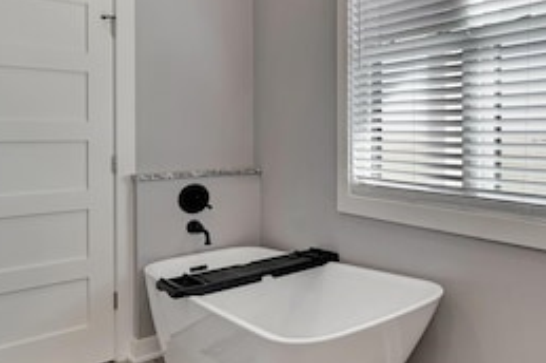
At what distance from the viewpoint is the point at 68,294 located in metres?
2.95

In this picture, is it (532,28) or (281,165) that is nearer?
(532,28)

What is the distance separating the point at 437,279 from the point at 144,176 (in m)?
1.73

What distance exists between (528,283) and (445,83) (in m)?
0.86

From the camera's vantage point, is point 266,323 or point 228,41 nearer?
point 266,323

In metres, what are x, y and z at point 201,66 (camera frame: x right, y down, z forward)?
(-0.37, -0.70, 3.15)

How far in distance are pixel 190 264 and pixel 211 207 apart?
1.29 feet

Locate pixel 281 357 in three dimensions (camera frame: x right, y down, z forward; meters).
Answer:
(0.06, 0.55, 1.66)

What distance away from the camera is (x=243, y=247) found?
313 centimetres

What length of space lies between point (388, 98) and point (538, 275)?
1046 mm

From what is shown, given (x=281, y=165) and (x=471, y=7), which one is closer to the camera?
(x=471, y=7)

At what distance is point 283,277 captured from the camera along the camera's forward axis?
8.22 feet

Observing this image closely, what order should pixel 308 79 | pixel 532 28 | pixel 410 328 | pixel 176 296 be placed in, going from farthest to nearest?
pixel 308 79, pixel 176 296, pixel 410 328, pixel 532 28

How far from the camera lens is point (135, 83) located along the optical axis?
298cm

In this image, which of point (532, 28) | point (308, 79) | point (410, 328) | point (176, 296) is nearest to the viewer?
point (532, 28)

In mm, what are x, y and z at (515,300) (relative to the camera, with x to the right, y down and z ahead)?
(878, 439, 1647)

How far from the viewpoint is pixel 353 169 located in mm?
2445

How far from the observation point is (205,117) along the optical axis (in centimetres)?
318

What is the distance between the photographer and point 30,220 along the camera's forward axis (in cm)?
286

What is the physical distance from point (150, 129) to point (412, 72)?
5.17 ft

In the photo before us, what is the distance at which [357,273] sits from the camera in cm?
233

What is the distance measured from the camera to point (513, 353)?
5.51 ft

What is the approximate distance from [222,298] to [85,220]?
991mm
